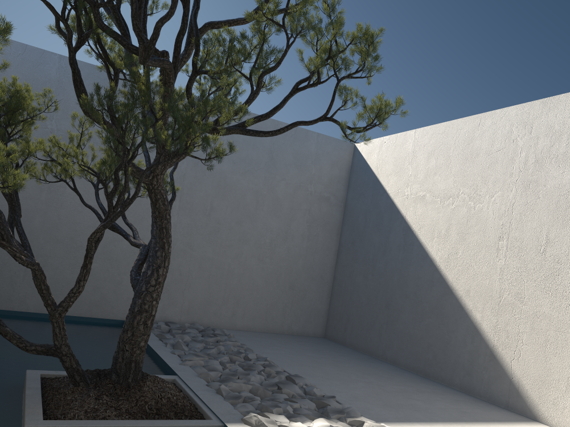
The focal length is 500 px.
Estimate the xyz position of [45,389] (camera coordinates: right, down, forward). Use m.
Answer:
(-1.39, 1.03, 2.87)

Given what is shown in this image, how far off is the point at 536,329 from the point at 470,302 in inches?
29.3

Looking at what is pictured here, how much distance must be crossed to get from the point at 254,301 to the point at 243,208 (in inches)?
47.4

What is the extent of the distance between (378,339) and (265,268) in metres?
1.70

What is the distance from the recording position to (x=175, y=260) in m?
5.99

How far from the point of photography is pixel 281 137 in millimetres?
6655

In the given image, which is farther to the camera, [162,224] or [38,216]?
[38,216]

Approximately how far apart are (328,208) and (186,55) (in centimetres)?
437

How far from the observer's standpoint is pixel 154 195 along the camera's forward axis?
304 cm

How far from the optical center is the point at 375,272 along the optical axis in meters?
6.18

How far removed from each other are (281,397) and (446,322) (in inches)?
90.3

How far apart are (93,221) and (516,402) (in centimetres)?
458

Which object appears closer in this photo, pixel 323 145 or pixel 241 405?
pixel 241 405

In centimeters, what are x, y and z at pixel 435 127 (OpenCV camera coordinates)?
(169, -97, 575)

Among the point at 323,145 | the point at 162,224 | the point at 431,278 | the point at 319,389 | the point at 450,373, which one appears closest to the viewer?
the point at 162,224

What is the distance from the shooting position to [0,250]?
5.18 m

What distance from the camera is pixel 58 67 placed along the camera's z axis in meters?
5.48

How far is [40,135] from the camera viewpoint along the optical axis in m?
5.38

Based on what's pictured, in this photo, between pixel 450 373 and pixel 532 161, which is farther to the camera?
pixel 450 373

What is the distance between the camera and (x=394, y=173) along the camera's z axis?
623 centimetres

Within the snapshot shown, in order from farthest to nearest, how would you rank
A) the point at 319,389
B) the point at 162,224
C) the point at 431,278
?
the point at 431,278
the point at 319,389
the point at 162,224

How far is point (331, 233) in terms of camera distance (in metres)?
6.98

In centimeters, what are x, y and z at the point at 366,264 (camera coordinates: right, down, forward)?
(104, 65, 638)
